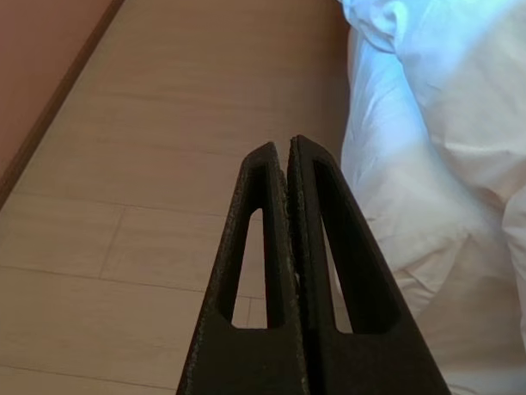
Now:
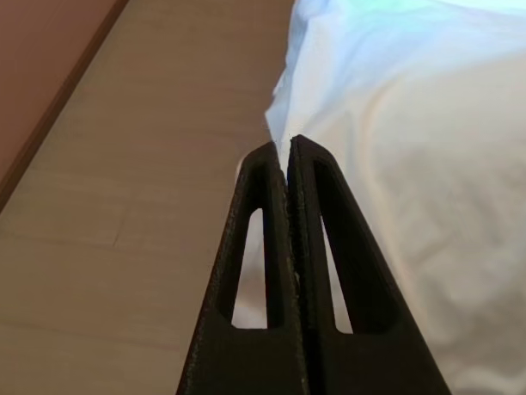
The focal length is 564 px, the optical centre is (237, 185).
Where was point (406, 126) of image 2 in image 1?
[404, 168]
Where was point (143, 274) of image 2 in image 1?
[133, 303]
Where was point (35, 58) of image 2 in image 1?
[19, 78]
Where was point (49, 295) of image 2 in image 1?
[34, 329]
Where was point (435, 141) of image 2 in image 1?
[435, 184]
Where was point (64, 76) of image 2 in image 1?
[51, 94]
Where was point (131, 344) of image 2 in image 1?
[120, 381]
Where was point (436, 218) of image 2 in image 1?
[438, 268]
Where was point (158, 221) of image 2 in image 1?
[148, 246]
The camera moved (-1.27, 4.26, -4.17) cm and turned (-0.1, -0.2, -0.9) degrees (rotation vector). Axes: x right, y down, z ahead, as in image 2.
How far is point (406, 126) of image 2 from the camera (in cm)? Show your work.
Same point in image 1: (404, 168)
Lens distortion: small
Without the rotation = (404, 168) rotated by (0.1, 0.2, 0.9) degrees = (406, 170)
Disparity in y = 170 - 126 = 44 px
Pixels from centre = 170 - 185 = -15 px
Depth = (focal length * move down - pixels from centre * move ahead) / disparity = (564 * 4.26 - (-15) * (-4.17)) / 44 = (2402.64 - 62.55) / 44 = 2340.09 / 44 = 53.2 cm
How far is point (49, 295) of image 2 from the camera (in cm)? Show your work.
Same point in image 1: (34, 329)
Lens distortion: small
Without the rotation = (34, 329) rotated by (0.1, 0.2, 0.9) degrees = (34, 325)
Disparity in y = 325 - 295 = 30 px
Pixels from centre = 325 - 185 = 140 px
Depth = (focal length * move down - pixels from centre * move ahead) / disparity = (564 * 4.26 - 140 * (-4.17)) / 30 = (2402.64 - (-583.8)) / 30 = 2986.44 / 30 = 99.5 cm
